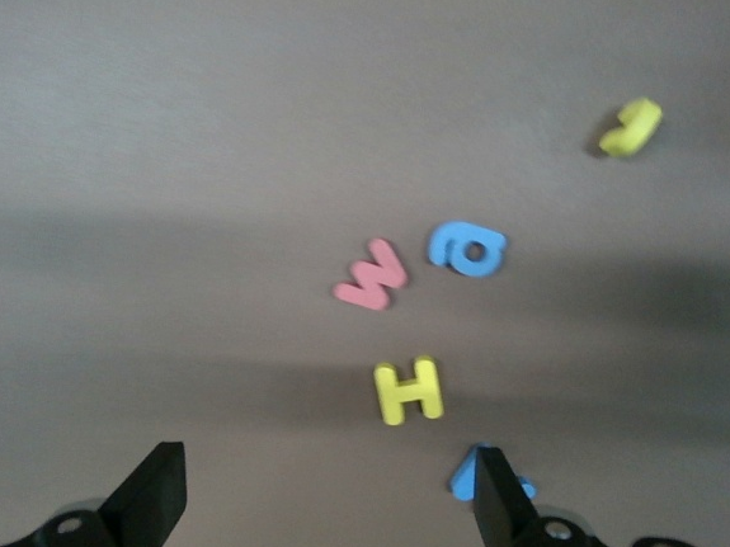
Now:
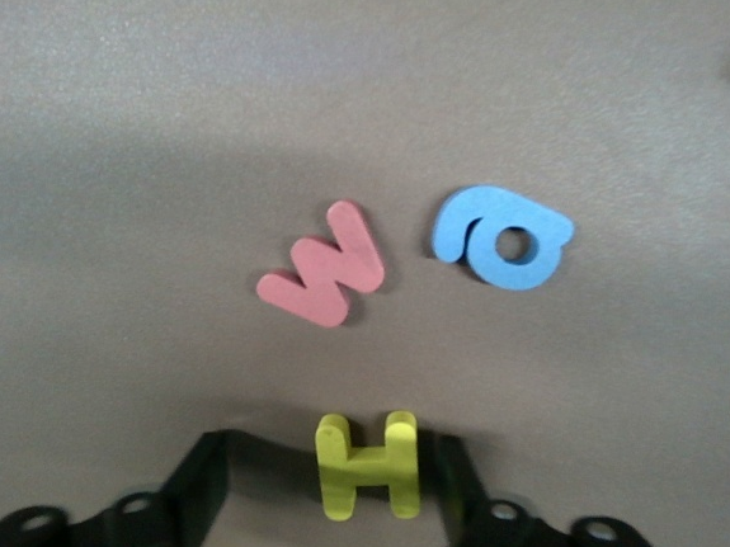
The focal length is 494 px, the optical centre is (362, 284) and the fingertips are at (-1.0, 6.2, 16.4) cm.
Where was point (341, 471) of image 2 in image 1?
[392, 394]
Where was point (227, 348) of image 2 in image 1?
[318, 330]
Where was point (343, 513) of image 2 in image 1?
[397, 420]
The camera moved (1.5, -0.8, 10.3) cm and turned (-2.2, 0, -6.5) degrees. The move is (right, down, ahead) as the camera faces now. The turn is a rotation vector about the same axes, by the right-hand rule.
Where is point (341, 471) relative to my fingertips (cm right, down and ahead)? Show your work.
Match in image 1: (392, 394)
Lens distortion: small
Without the rotation = (392, 394) rotated by (2.2, 0, 6.5) degrees = (380, 377)
Disparity in y = 377 - 471 = -94 px
Pixels from centre = 377 - 284 = 93 px
Depth = (focal length * move down - pixels from centre * move ahead) / disparity = (494 * (-0.8) - 93 * 10.3) / (-94) = (-395.2 - 957.9) / (-94) = -1353.1 / (-94) = 14.4 cm
Right of the camera = (x - centre x) * depth / focal length = (341 - 362) * 14.4 / 494 = -0.6 cm
Down from the camera = (y - centre y) * depth / focal length = (471 - 284) * 14.4 / 494 = 5.5 cm
Offset = (right, down, depth) - fingertips = (-0.6, 5.5, 14.4) - (-1.0, 6.2, 16.4) = (0.4, -0.7, -2.0) cm
Between the fingers? yes
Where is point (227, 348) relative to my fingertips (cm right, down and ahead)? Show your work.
Match in image 1: (318, 330)
Lens distortion: small
Without the rotation = (318, 330) rotated by (2.2, 0, 6.5) degrees = (314, 306)
Disparity in x = 314 - 227 = 87 px
Pixels from centre = 314 - 362 = -48 px
Depth = (focal length * move right - pixels from centre * move ahead) / disparity = (494 * 1.5 - (-48) * 10.3) / 87 = (741 - (-494.4)) / 87 = 1235.4 / 87 = 14.2 cm
Right of the camera = (x - centre x) * depth / focal length = (227 - 362) * 14.2 / 494 = -3.9 cm
Down from the camera = (y - centre y) * depth / focal length = (348 - 284) * 14.2 / 494 = 1.8 cm
Offset = (right, down, depth) - fingertips = (-3.9, 1.8, 14.2) - (-1.0, 6.2, 16.4) = (-2.9, -4.4, -2.2) cm
Between the fingers? no
